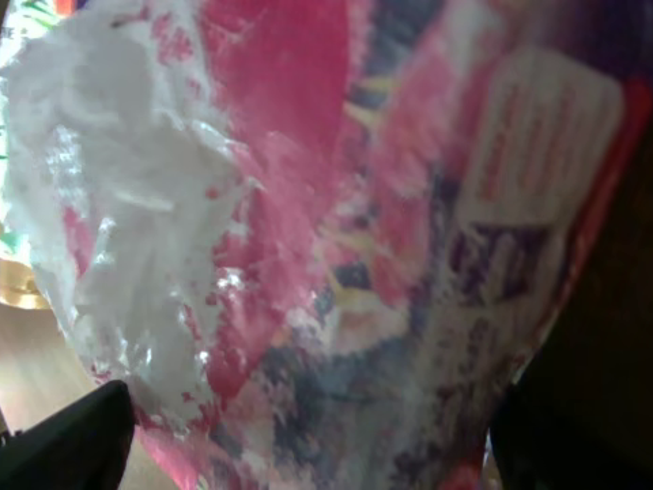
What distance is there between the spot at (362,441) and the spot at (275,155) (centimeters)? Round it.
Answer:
They're about 5cm apart.
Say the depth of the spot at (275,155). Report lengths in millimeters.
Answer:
Depth: 77mm.
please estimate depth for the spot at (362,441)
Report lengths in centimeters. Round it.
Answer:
The depth is 7cm.
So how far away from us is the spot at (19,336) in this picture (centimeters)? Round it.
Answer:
It's 49cm away.
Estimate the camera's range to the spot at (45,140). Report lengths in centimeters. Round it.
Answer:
Its depth is about 10cm.
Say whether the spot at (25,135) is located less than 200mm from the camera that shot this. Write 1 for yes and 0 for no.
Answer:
1
